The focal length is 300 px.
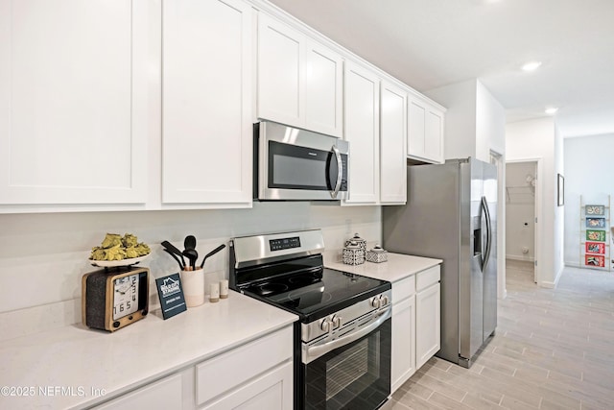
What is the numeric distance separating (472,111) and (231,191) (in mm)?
2968

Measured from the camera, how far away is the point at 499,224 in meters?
3.89

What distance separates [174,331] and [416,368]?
1898 mm

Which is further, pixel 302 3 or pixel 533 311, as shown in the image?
pixel 533 311

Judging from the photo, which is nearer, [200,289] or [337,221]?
[200,289]

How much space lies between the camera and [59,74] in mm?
1008

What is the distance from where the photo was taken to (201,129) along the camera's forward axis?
1.37 metres

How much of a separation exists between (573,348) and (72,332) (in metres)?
3.96

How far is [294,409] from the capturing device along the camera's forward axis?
1373 millimetres

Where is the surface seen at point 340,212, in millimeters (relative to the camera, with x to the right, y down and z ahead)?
(282, 65, 2586)

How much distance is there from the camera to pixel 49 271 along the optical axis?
123 centimetres

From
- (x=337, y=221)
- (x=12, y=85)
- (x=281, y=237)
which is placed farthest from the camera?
(x=337, y=221)

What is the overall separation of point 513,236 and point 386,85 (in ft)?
20.3

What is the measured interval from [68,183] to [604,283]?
23.6ft

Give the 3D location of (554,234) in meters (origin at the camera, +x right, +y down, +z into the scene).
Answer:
(4.04, 0.48, 4.94)

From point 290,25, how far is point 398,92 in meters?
1.29

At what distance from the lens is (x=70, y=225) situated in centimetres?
128

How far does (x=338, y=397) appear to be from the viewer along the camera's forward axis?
156 cm

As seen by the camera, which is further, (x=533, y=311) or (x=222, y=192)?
(x=533, y=311)

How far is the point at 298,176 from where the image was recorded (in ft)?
5.67

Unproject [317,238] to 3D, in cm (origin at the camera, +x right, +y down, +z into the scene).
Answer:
(7, 25, 223)

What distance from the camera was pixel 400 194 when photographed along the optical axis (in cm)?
273

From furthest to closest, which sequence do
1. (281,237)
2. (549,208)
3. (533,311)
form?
1. (549,208)
2. (533,311)
3. (281,237)
